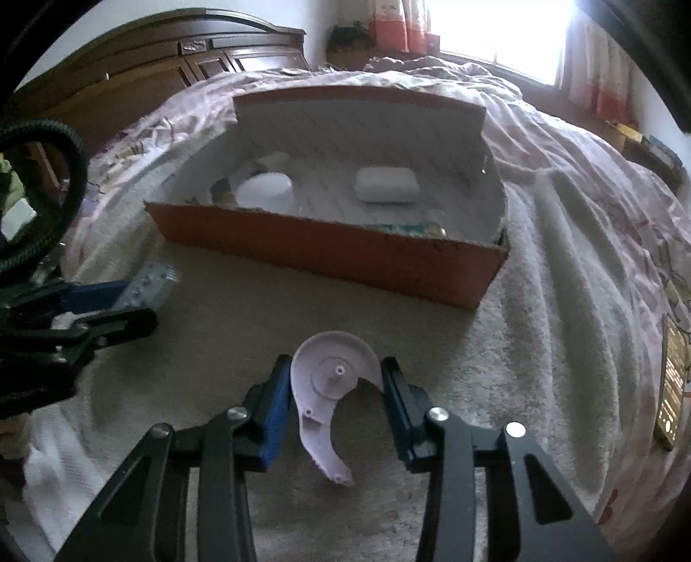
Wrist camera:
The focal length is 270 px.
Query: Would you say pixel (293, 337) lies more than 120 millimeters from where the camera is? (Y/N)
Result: Y
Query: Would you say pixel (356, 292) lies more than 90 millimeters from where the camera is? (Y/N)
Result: Y
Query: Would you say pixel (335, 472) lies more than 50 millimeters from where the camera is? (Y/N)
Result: Y
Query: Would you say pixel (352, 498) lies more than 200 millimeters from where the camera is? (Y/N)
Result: N
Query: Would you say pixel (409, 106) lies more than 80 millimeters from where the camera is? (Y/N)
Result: Y
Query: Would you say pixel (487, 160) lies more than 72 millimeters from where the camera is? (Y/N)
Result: Y
